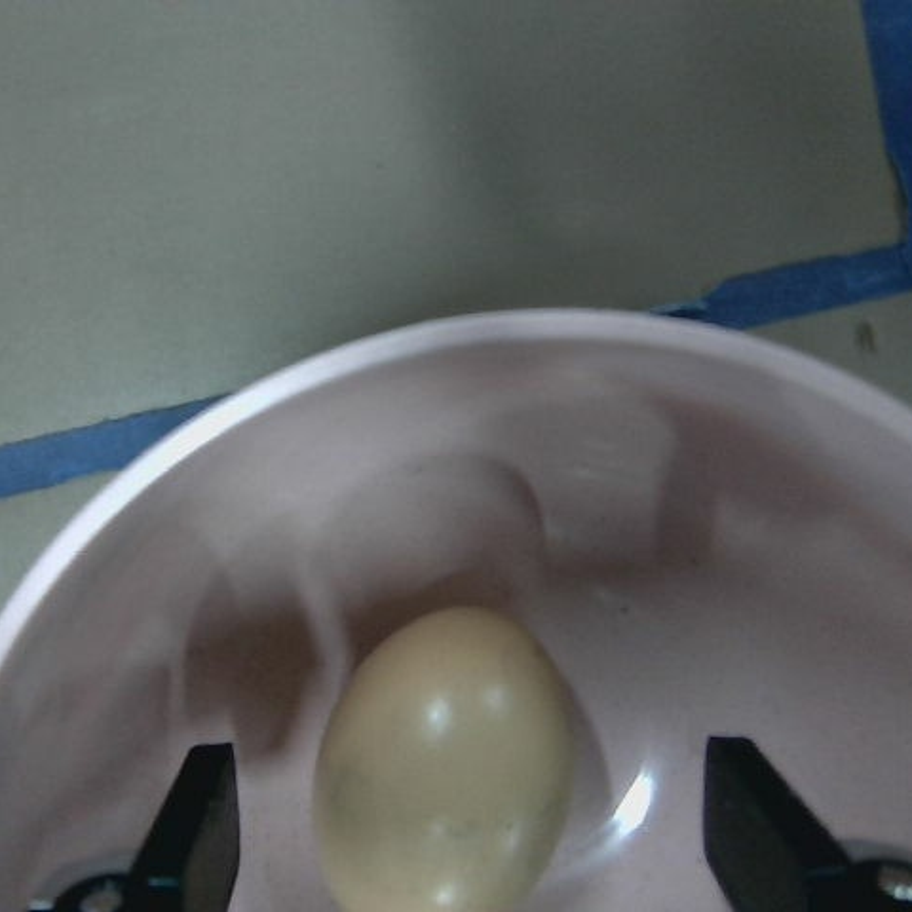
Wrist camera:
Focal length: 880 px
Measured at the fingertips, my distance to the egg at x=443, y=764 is 2 centimeters.
